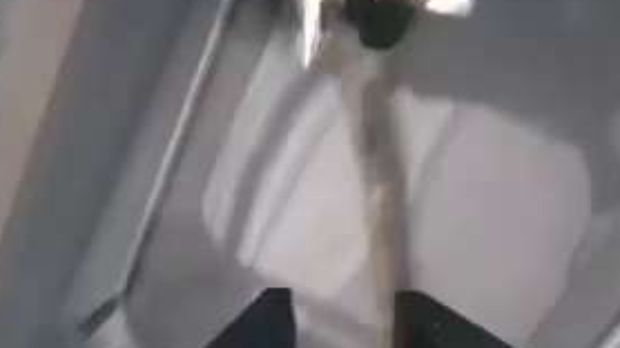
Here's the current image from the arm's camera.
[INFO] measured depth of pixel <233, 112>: 19.1 cm
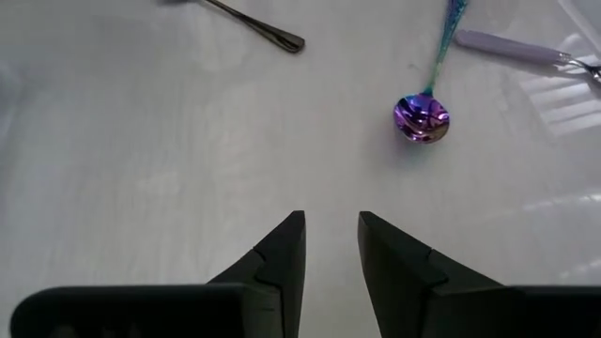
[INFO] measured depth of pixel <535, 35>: 28.9 cm
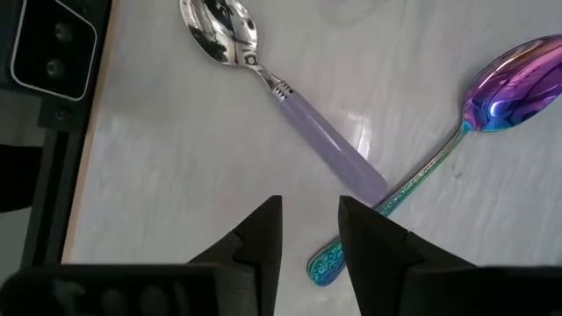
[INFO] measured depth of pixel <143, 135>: 16.8 cm
